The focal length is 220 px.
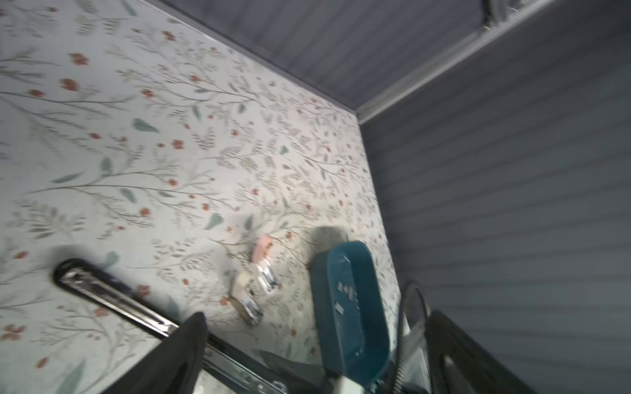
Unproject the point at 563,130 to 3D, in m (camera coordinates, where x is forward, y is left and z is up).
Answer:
(0.518, -0.581, 0.146)

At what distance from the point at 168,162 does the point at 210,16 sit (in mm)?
329

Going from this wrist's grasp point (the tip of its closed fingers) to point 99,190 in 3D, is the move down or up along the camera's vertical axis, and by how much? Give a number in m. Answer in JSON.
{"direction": "up", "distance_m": 0.058}

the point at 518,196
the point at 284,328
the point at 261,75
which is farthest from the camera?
the point at 518,196

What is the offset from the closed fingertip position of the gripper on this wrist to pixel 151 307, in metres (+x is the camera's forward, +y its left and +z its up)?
(0.172, 0.198, -0.074)

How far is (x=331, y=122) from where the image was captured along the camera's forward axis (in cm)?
69.5

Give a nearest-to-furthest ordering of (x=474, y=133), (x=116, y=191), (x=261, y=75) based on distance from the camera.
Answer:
1. (x=116, y=191)
2. (x=261, y=75)
3. (x=474, y=133)

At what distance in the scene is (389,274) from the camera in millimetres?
689

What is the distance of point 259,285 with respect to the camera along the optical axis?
0.38 m

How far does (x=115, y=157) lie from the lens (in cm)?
28.6

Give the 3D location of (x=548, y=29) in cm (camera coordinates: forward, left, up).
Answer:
(54.2, -57.0, 38.5)

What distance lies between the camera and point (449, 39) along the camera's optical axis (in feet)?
2.09

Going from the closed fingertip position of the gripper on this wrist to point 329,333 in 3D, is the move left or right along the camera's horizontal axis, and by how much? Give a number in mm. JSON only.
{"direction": "right", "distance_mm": 26}

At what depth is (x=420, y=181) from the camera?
2.425ft

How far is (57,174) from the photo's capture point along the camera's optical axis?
24.6 cm

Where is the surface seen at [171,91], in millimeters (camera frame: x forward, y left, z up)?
(362, 237, 161)

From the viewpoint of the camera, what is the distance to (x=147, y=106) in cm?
33.0

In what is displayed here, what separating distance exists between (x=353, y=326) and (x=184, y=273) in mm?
376

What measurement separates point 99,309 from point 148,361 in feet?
0.86

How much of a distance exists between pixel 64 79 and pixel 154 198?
0.541 feet

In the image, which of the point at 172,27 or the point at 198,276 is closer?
the point at 198,276

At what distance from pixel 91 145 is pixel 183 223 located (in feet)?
0.44

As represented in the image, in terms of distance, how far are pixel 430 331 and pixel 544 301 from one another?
0.69 meters

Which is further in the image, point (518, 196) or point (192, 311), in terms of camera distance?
point (518, 196)

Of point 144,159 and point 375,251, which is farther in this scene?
point 375,251

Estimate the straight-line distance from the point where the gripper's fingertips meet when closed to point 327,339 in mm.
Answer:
370

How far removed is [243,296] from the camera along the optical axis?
334 mm
